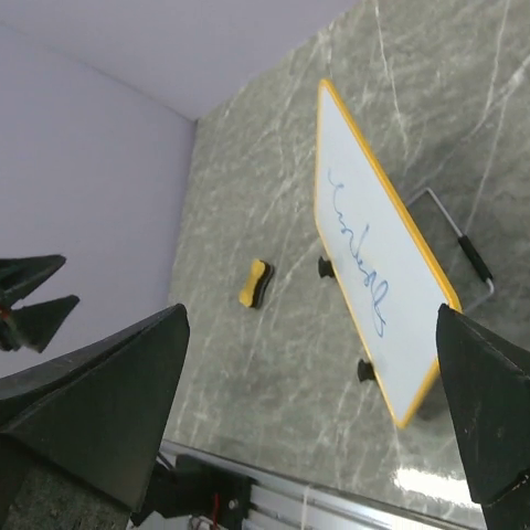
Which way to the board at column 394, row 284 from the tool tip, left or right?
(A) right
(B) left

A

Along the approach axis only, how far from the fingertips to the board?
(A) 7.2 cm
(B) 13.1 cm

B

